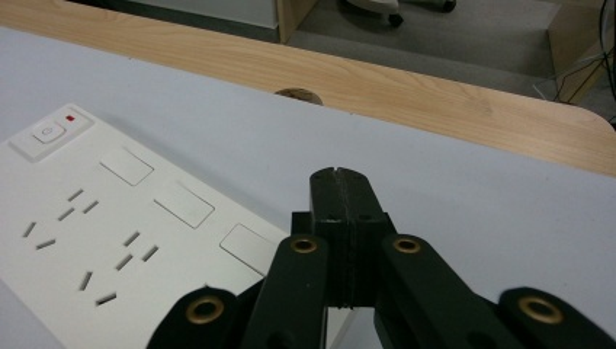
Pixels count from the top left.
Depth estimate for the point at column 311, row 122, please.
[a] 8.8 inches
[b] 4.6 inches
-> a
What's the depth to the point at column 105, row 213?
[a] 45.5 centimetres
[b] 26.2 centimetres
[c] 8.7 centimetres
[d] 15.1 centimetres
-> d
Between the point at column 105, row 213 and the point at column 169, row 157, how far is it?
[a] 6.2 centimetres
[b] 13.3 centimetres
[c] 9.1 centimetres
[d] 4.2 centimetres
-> a
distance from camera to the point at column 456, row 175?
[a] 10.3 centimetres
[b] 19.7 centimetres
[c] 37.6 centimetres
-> b
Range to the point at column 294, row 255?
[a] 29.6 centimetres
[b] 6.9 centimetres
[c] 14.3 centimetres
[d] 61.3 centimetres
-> b
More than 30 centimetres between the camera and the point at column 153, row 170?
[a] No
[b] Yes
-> a
